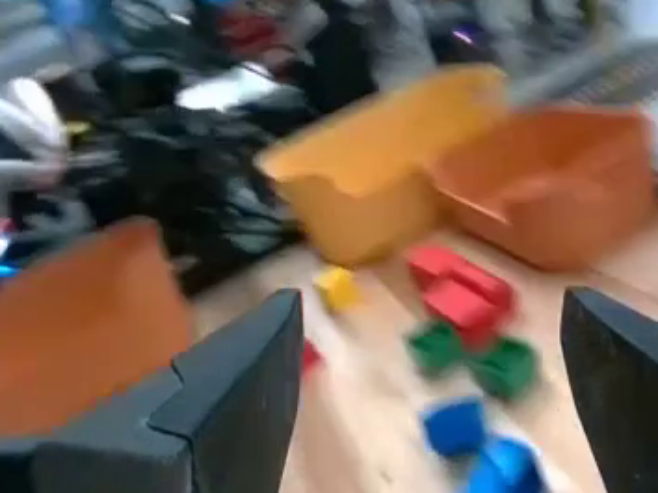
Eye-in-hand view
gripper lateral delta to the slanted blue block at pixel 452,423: 3 cm right
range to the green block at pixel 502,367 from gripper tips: 28 cm
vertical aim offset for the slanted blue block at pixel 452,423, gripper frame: 17 cm down
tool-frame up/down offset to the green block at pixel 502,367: 16 cm down
